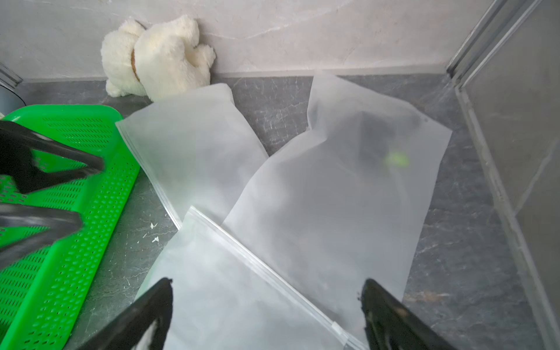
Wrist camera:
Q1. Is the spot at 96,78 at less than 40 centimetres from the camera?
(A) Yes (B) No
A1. (B)

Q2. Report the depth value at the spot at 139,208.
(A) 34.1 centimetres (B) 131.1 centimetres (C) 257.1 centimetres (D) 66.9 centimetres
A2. (A)

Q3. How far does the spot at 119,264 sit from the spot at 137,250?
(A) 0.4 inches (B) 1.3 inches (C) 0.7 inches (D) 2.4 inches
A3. (B)

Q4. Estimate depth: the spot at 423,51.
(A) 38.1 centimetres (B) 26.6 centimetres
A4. (A)

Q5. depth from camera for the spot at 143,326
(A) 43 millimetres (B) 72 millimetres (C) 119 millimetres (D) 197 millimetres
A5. (B)

